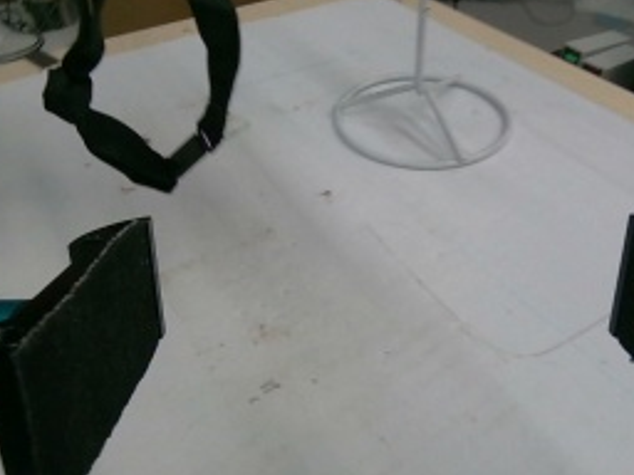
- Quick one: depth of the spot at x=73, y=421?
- 6.7cm
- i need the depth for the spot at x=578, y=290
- 29.1cm
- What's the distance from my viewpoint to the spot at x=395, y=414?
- 24.4cm
